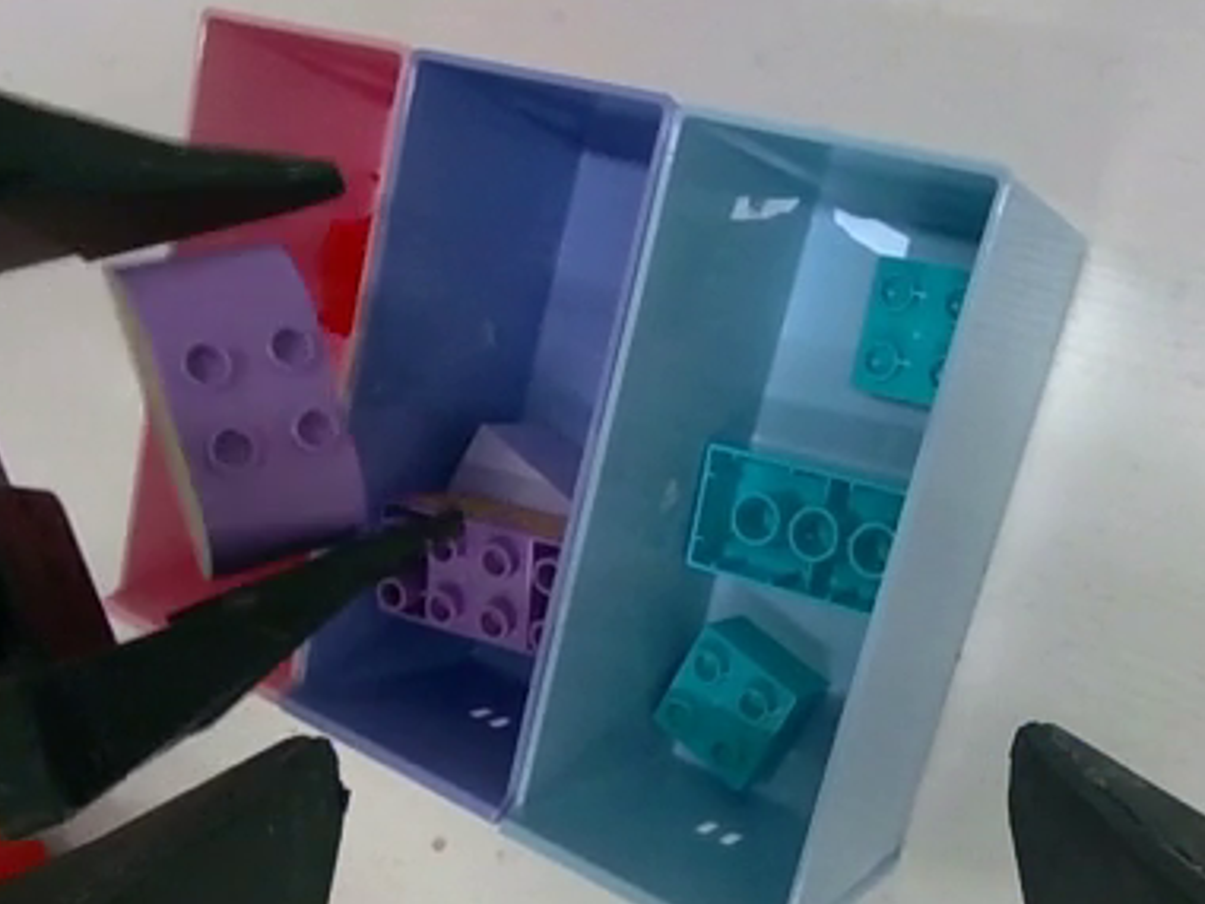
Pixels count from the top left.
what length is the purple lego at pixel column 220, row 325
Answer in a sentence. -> The actual length of the purple lego at pixel column 220, row 325 is close to 59 millimetres.
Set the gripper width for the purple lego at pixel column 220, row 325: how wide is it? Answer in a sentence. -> The purple lego at pixel column 220, row 325 has a width of 35 millimetres.
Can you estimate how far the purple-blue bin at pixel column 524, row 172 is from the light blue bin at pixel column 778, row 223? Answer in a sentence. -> Measured in 3D, the distance from the light blue bin at pixel column 778, row 223 to the purple-blue bin at pixel column 524, row 172 is 74 millimetres.
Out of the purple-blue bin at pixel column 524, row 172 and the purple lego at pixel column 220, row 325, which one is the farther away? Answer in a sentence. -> Of the purple-blue bin at pixel column 524, row 172 and the purple lego at pixel column 220, row 325, the more remote from the camera is the purple-blue bin.
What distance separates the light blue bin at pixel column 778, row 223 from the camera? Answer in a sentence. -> In camera coordinates, the light blue bin at pixel column 778, row 223 has a depth of 303 millimetres.
